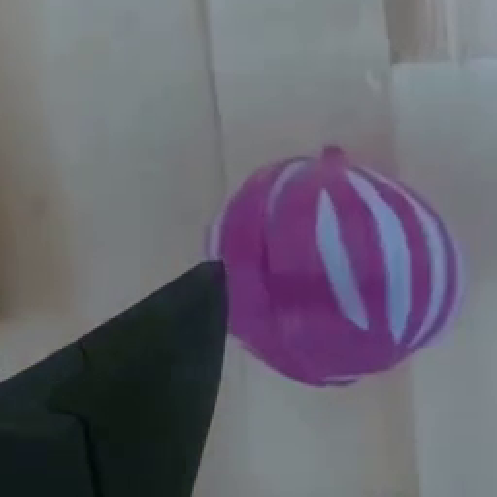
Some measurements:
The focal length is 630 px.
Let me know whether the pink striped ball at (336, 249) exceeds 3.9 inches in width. nope
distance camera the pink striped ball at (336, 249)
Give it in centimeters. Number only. 11.2
